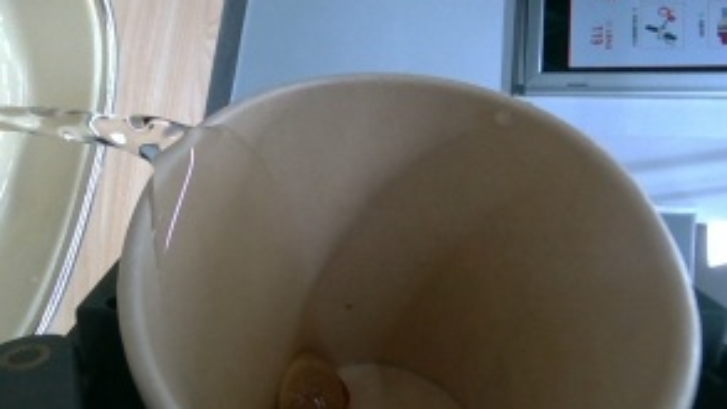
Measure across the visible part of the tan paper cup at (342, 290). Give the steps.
Actual span ≈ 7.3 cm
Edge pixels: (120, 289), (688, 294)
Apparent span = sqrt((688 - 120)^2 + (294 - 289)^2) = 568 px
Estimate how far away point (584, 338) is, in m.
0.09
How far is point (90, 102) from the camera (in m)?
0.17
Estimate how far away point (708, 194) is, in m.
1.71
